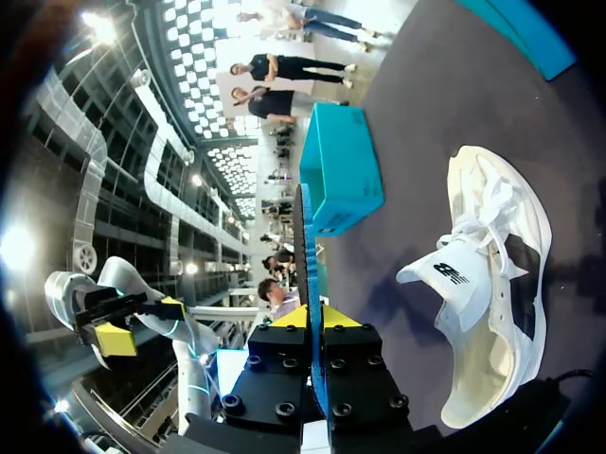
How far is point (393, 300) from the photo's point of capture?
0.395 meters

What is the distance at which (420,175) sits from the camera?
11.87 inches

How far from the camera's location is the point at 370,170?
435 mm

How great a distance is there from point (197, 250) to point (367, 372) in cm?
740.3

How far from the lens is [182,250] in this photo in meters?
5.477

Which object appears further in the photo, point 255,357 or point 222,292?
point 222,292

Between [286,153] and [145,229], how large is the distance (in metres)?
5.282

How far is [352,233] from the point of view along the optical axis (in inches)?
24.50

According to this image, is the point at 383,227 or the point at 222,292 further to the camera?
the point at 222,292

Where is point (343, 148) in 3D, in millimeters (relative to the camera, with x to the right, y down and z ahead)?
(64, -199, 435)

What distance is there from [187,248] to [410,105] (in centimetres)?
709.7

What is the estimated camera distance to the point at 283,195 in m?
6.854

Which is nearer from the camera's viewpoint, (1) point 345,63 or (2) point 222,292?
(1) point 345,63

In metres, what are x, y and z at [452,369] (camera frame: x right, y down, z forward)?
(0.212, 0.213, 0.200)

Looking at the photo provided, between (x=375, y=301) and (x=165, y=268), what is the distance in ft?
20.925

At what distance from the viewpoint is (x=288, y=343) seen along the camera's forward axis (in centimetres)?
7.2

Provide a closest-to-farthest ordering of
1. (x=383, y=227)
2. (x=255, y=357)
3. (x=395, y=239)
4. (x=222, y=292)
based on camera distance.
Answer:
(x=255, y=357) → (x=395, y=239) → (x=383, y=227) → (x=222, y=292)

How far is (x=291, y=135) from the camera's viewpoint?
6.574 meters

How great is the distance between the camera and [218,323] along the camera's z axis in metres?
6.216

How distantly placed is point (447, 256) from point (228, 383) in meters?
2.405

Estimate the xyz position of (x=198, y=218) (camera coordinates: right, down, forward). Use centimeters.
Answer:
(-406.7, -47.4, 603.2)

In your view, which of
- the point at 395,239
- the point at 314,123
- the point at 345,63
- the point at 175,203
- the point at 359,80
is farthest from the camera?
the point at 175,203

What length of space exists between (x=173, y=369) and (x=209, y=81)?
833.2 cm
